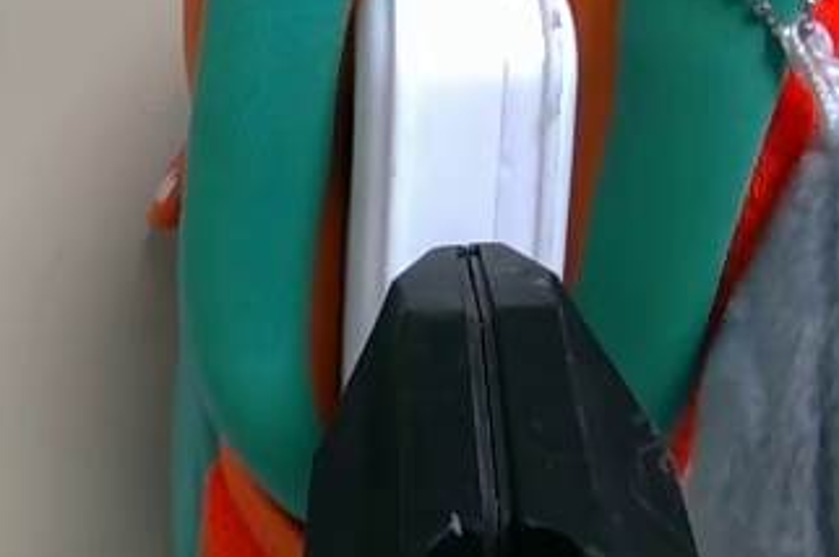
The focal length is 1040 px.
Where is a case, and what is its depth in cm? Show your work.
Position in the image: (459, 149)
Edge pixels: (352, 164), (571, 173)
Span in the image = sqrt((571 - 352)^2 + (173 - 164)^2) = 219 px
Real span: about 3.1 cm
Distance from the camera = focal length * real span / span in the image = 1040 * 3.1 / 219 = 14.7 cm
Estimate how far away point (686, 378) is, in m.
0.16
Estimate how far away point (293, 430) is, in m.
0.16
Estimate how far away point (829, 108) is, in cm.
13.9
